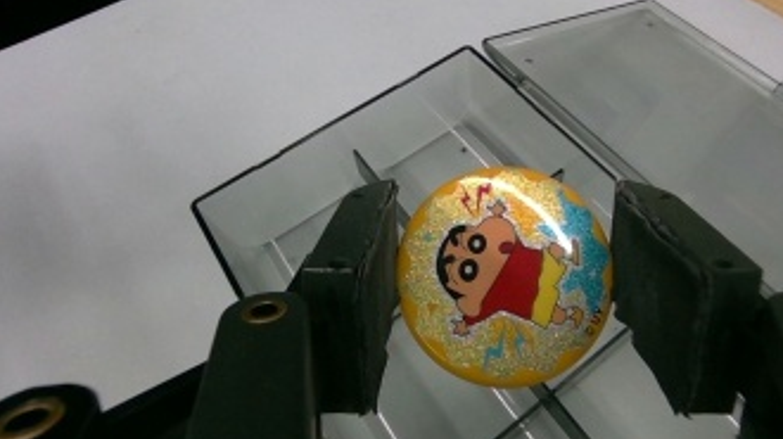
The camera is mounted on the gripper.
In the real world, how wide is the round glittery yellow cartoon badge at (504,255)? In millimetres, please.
36
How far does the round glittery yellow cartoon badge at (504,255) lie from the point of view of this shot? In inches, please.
3.4
